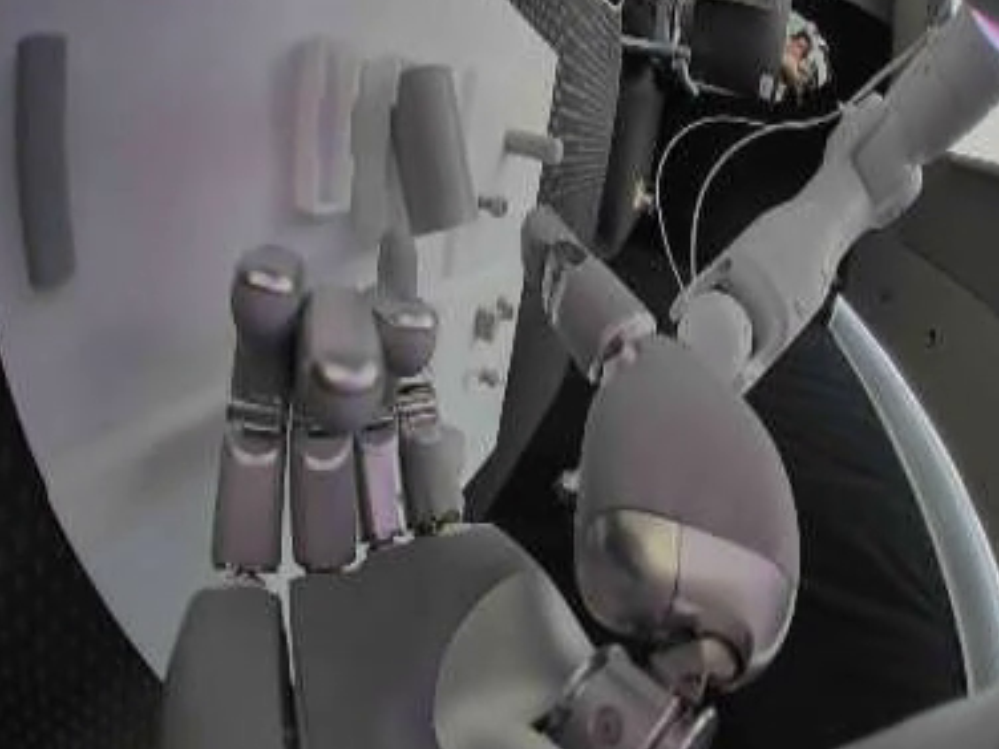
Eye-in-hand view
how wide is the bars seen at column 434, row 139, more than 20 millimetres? Yes.
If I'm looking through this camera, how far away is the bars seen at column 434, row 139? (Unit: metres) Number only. 0.146
